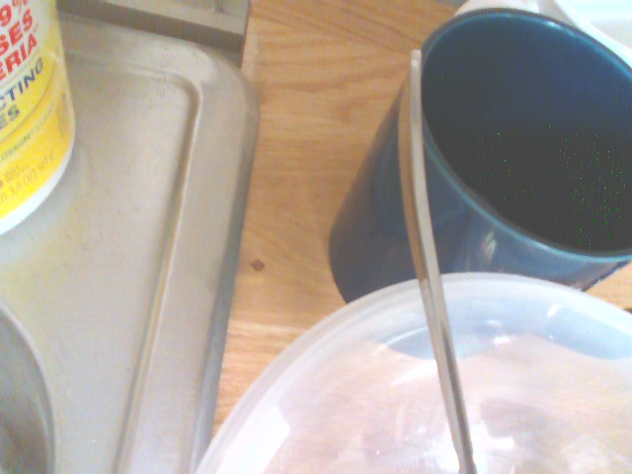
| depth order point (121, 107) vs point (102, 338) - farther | point (121, 107) |
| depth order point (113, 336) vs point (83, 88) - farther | point (83, 88) |
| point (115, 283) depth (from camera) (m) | 0.236 |
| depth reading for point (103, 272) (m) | 0.237 |
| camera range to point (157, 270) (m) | 0.240 |
